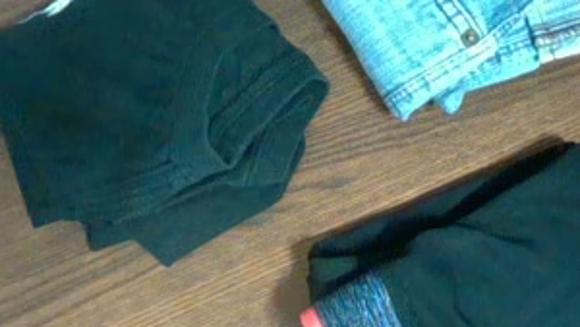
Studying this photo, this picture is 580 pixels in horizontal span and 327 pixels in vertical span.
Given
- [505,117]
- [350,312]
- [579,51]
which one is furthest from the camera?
[505,117]

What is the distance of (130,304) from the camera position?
0.365m

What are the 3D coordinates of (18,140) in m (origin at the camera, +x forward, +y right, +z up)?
(0.362, -0.142, 0.012)

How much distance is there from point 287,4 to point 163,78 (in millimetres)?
92

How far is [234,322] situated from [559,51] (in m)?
0.237

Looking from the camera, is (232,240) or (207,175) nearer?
(207,175)

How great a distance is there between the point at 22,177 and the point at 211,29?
0.421 ft

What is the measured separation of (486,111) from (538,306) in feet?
0.389

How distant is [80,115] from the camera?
359 mm

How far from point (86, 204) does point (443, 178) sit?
0.196 meters

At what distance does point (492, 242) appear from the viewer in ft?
1.074

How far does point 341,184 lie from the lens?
1.198 feet

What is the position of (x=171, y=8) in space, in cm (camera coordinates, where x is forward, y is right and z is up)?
(37.0, -6.4, 8.6)

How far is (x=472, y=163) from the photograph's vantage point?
0.358 meters

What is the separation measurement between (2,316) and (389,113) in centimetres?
24.5

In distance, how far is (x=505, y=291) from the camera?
0.320m

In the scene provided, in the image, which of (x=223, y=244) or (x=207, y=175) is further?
(x=223, y=244)

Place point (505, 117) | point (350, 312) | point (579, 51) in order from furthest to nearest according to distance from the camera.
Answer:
point (505, 117) → point (579, 51) → point (350, 312)

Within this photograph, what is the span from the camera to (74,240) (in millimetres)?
377

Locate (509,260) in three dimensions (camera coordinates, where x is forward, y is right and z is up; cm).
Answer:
(32.5, 11.9, -5.2)

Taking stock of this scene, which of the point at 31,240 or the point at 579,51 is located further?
the point at 31,240

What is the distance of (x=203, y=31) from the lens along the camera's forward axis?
1.193 ft

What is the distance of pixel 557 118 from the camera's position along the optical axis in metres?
0.358
